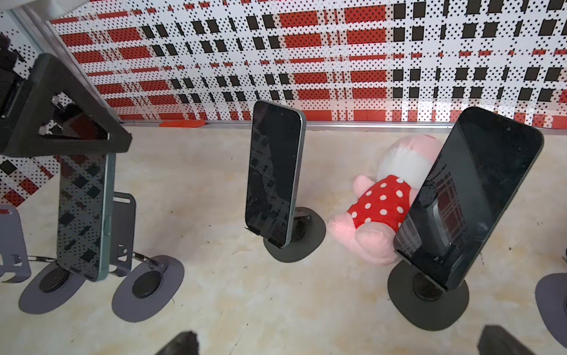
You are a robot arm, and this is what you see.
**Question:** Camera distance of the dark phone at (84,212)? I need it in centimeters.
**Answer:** about 30.7 centimeters

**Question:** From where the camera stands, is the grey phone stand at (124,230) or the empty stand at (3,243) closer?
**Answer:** the grey phone stand

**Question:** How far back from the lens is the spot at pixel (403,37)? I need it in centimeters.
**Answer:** about 46.4 centimeters

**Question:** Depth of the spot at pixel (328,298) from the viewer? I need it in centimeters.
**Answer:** about 32.4 centimeters

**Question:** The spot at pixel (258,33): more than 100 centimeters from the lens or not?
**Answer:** no

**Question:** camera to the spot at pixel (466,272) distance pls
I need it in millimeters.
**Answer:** about 220 millimeters

